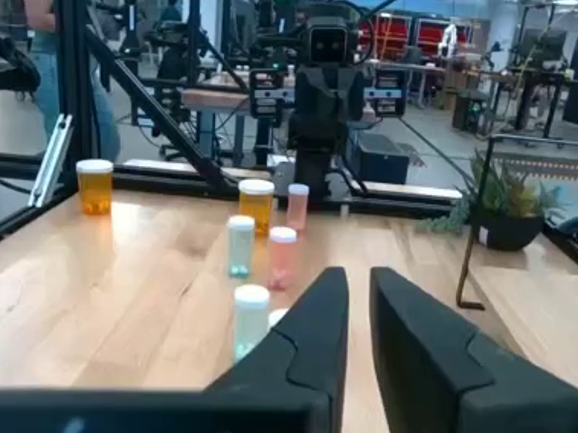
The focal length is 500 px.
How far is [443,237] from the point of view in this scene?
2.291 feet

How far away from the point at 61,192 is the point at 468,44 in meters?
4.863

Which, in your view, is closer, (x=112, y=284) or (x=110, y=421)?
(x=110, y=421)

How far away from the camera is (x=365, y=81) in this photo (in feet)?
1.857

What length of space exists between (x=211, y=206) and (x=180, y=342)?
34.2cm

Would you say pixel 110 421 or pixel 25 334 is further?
pixel 25 334

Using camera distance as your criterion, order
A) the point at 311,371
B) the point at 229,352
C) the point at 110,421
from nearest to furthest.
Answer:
the point at 110,421 → the point at 311,371 → the point at 229,352

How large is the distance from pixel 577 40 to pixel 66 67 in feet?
17.125

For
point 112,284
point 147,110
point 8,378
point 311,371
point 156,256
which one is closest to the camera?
point 311,371

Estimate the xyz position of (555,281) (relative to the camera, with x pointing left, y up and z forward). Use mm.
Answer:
(-265, -64, 478)

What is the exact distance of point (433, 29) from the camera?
460.9 cm

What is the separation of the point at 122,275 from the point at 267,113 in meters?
0.250

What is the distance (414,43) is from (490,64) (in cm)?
74.7

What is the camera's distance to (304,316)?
81 millimetres

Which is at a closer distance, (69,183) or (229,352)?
(229,352)

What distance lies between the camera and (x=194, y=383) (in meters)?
0.367

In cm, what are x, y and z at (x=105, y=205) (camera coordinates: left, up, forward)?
(24.6, 1.6, 67.6)

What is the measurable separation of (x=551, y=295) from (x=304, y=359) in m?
0.460

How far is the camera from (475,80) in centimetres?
464.6

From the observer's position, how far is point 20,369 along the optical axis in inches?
14.48

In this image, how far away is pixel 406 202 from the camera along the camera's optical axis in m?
0.799

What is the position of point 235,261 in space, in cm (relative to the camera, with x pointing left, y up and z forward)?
(5.6, -4.8, 53.1)

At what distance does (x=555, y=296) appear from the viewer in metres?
0.450
